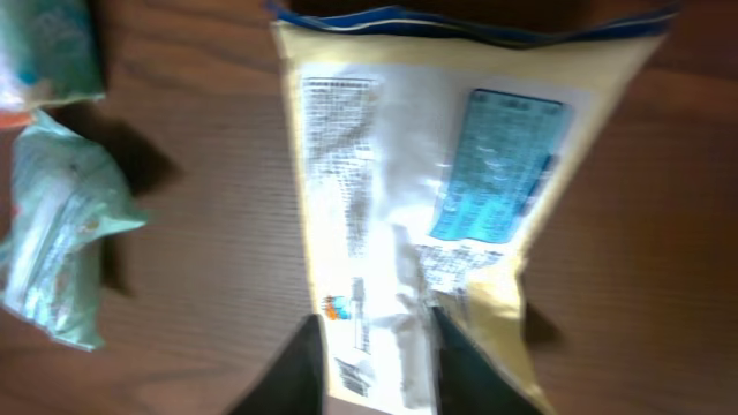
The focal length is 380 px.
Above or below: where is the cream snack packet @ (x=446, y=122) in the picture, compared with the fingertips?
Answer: above
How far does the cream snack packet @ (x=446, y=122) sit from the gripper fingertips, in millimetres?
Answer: 99mm
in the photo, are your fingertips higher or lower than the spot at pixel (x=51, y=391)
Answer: higher
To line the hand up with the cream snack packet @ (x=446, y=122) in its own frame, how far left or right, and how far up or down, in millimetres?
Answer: 33mm to the right, 38mm up
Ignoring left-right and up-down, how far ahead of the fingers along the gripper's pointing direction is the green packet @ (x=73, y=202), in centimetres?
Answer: 8.0cm
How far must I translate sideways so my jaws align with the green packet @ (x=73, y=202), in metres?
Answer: 0.133m to the left
